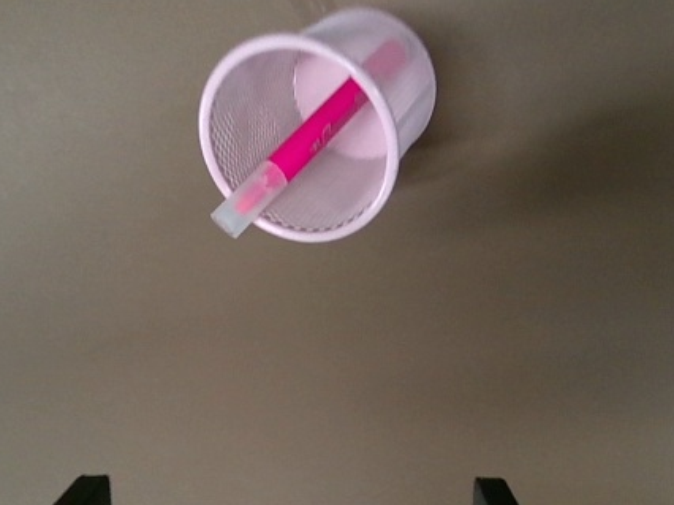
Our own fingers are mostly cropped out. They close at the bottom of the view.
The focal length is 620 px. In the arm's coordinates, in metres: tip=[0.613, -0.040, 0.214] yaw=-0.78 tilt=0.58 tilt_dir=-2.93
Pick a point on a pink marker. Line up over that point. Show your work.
Pink marker: pixel (306, 149)
Spot straight below the gripper: (446, 172)
Error right in the picture: about -0.054 m
Error up in the picture: about 0.034 m
Picture right, in the arm's axes = (cos(yaw), sin(yaw)) = (cos(-0.78), sin(-0.78)) = (0.711, -0.703)
Picture up, in the arm's axes = (-sin(yaw), cos(yaw)) = (0.703, 0.711)
Move = error right * picture right + error up * picture up = -0.054 * (0.711, -0.703) + 0.034 * (0.703, 0.711) = (-0.014, 0.062) m
Target = tip + move = (0.613, -0.040) + (-0.014, 0.062) = (0.599, 0.022) m
Distance to move = sqrt((-0.014)^2 + 0.062^2) = 0.064 m
Lined up before the move (within 0.02 m)? 0.064 >= 0.02, so no
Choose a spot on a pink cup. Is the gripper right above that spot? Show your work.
Pink cup: pixel (412, 94)
Spot straight below the gripper: (446, 172)
Error right in the picture: about -0.012 m
Error up in the picture: about 0.056 m
Picture right, in the arm's axes = (cos(yaw), sin(yaw)) = (cos(-0.78), sin(-0.78)) = (0.711, -0.703)
Picture up, in the arm's axes = (-sin(yaw), cos(yaw)) = (0.703, 0.711)
Move = error right * picture right + error up * picture up = -0.012 * (0.711, -0.703) + 0.056 * (0.703, 0.711) = (0.031, 0.048) m
Target = tip + move = (0.613, -0.040) + (0.031, 0.048) = (0.644, 0.008) m
Distance to move = sqrt(0.031^2 + 0.048^2) = 0.057 m
Lined up (within 0.02 m)? 0.057 >= 0.02, so no
